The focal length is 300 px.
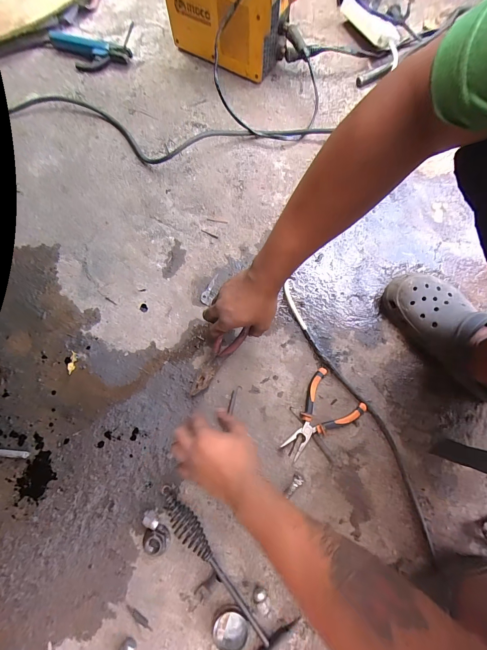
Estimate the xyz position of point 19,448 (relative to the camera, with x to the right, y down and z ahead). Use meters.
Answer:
(-0.369, 0.203, 0.493)

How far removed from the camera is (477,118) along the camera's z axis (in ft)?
0.641

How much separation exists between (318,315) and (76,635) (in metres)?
0.603

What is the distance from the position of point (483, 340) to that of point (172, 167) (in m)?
0.656

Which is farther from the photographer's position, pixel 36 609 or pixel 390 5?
pixel 390 5

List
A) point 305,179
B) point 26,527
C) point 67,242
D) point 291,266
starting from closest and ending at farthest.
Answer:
point 305,179
point 291,266
point 26,527
point 67,242

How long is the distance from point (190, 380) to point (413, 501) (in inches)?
15.87

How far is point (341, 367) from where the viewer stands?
0.518 meters

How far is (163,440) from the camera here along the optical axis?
49.2cm

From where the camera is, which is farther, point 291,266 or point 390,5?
point 390,5

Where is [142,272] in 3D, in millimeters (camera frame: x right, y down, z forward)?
(-193, -100, 573)

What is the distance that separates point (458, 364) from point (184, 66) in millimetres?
857

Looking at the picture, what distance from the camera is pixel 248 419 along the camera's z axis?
49.6cm

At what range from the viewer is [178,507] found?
1.473 feet

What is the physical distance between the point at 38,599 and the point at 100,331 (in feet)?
1.329

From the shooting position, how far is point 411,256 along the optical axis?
570 mm

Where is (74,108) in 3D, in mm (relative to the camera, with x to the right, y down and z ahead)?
(-384, -491, 681)

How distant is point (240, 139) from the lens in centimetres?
64.5

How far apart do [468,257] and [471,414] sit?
287 millimetres

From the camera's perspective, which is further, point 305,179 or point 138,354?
point 138,354

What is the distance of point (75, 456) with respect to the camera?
0.489 m

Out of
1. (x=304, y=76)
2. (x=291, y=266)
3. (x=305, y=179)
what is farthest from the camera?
(x=304, y=76)

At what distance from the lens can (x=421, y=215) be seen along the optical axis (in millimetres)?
592
